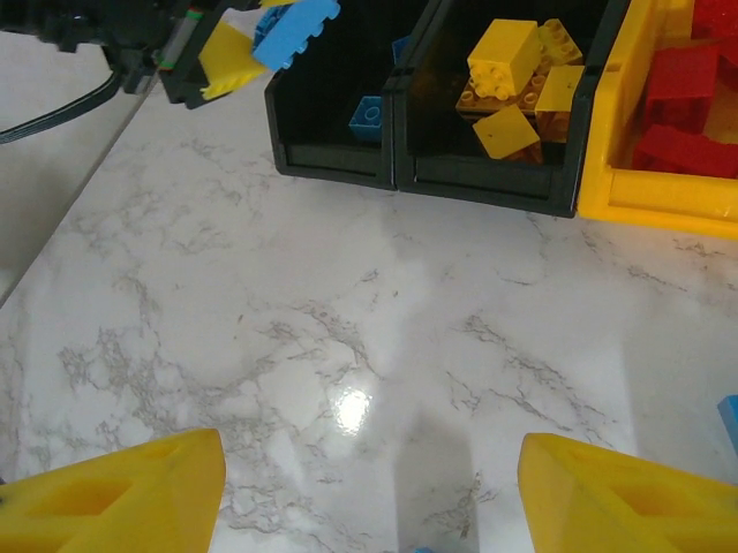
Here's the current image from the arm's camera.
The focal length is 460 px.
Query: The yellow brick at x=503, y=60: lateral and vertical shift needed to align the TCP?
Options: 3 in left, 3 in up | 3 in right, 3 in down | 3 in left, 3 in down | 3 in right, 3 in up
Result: 3 in right, 3 in up
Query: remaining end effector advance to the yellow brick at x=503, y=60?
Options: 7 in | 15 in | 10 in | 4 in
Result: 10 in
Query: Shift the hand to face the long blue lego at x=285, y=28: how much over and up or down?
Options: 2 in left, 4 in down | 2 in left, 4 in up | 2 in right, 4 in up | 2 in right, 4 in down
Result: 2 in left, 4 in up
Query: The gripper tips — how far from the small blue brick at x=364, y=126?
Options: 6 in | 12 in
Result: 12 in
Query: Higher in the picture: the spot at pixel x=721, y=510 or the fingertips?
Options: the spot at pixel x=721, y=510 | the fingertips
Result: the fingertips
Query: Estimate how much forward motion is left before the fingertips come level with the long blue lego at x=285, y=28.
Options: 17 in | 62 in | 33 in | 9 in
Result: 9 in
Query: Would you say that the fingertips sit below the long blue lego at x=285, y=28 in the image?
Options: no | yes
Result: yes
